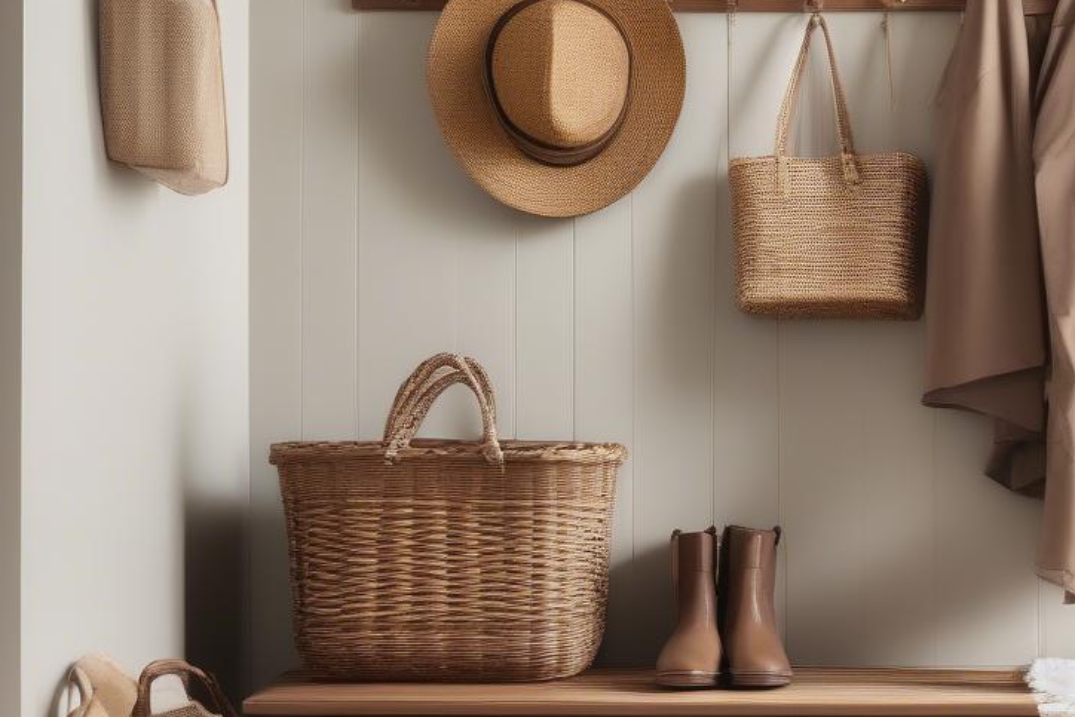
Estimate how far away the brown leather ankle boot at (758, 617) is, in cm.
231.6
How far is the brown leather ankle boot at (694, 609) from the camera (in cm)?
230.9
